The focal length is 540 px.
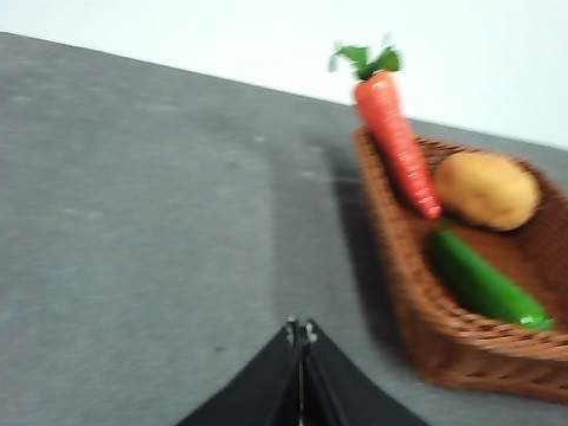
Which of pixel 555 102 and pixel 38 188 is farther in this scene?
pixel 555 102

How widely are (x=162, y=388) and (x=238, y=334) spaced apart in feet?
0.19

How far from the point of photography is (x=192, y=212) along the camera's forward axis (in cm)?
42.3

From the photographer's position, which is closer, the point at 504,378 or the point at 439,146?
the point at 504,378

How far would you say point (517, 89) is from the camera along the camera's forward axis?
0.78m

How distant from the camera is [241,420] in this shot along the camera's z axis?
8.3 centimetres

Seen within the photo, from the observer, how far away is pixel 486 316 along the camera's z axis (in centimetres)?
34.6

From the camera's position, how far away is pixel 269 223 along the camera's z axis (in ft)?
1.43

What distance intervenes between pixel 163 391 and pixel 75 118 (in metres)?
0.34

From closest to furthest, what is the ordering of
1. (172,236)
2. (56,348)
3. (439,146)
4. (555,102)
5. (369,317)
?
(56,348), (369,317), (172,236), (439,146), (555,102)

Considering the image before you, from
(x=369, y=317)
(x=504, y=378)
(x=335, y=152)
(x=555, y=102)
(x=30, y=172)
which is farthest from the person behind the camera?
(x=555, y=102)

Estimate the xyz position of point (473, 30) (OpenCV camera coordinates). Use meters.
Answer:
(0.259, -0.249, 0.735)

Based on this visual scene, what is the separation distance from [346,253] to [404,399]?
14.4cm

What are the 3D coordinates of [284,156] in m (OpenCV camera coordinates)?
(0.001, -0.059, 0.561)

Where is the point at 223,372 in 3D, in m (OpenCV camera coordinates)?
(-0.033, 0.086, 0.288)

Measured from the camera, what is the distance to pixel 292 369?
0.11m

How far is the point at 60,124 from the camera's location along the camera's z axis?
1.654ft

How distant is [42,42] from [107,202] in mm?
403

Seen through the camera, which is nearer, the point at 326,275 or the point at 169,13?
the point at 326,275

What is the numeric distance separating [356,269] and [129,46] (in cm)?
48.1

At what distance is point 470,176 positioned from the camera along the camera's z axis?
46.5 cm

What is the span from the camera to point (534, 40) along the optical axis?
2.443ft
